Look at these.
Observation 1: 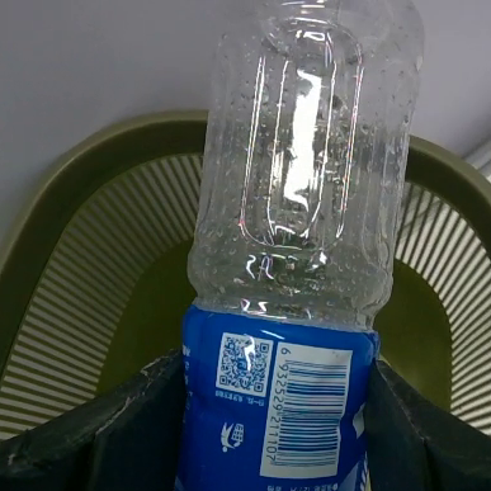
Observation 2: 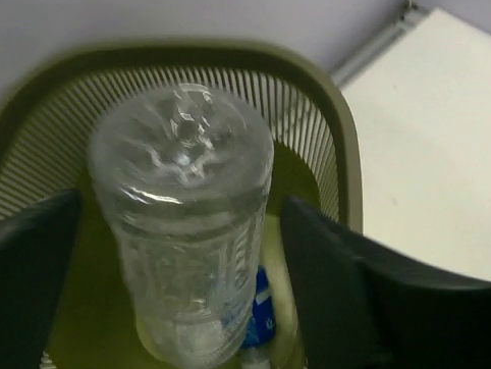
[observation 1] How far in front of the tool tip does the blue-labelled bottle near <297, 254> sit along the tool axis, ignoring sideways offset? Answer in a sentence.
The approach depth from the fingertips to the blue-labelled bottle near <297, 254> is about 13 mm.
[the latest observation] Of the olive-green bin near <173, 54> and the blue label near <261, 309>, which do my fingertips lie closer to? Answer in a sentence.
Considering the olive-green bin near <173, 54> and the blue label near <261, 309>, the one nearest the gripper tips turns out to be the olive-green bin.
